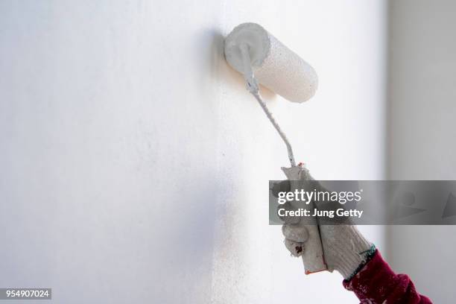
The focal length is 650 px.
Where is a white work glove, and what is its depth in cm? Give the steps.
Location: (334, 244)
Edges: (282, 218), (366, 258)
Size in the image = sqrt((366 - 282)^2 + (258 - 218)^2) = 93 px
Real size ≈ 11.4 cm
Depth = focal length * real size / size in the image = 650 * 11.4 / 93 = 79.7 cm
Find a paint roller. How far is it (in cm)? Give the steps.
Location: (285, 83)
Edges: (253, 23), (325, 269)
Size in the image = sqrt((325 - 253)^2 + (269 - 23)^2) = 256 px
Real size ≈ 31.3 cm
Depth = focal length * real size / size in the image = 650 * 31.3 / 256 = 79.5 cm
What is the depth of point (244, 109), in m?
0.827
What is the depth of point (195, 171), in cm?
74.2
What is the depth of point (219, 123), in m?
0.780
